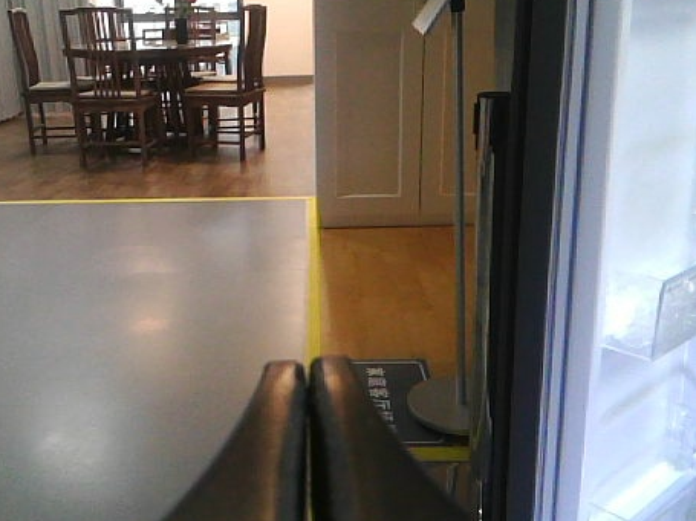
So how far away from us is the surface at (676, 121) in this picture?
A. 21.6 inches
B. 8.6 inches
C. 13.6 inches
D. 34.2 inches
D.
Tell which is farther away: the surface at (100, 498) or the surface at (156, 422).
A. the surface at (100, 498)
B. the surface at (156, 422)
B.
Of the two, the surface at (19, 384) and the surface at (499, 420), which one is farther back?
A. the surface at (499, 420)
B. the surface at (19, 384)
B.
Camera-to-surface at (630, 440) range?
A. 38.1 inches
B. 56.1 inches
A.
